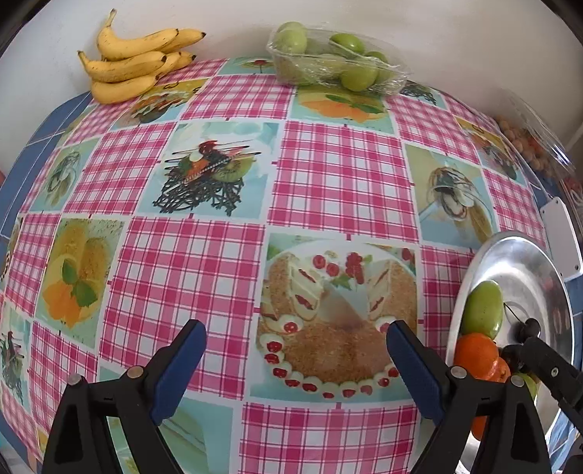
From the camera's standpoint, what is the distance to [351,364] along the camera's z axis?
0.138 metres

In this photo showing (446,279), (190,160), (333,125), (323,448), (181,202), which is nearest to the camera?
(323,448)

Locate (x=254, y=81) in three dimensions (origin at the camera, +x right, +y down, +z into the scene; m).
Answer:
(-0.051, -0.219, 0.280)

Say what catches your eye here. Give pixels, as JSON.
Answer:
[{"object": "bowl", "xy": [536, 273]}]

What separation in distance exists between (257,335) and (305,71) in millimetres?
284

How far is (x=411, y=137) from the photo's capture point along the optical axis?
0.766 feet

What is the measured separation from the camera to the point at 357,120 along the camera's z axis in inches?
9.38

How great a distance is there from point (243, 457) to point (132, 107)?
0.433 m

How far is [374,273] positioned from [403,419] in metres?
0.113

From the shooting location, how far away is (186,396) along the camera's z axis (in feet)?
0.402

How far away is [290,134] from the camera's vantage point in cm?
22.3

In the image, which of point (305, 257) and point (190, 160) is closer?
point (305, 257)

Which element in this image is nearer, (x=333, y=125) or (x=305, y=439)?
(x=305, y=439)

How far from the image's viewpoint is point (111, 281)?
0.507 feet

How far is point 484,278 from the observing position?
0.520 ft

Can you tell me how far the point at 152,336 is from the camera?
0.455 feet

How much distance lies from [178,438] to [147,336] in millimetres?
79

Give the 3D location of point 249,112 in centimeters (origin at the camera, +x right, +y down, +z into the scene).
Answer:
(-4.6, -13.9, 23.7)
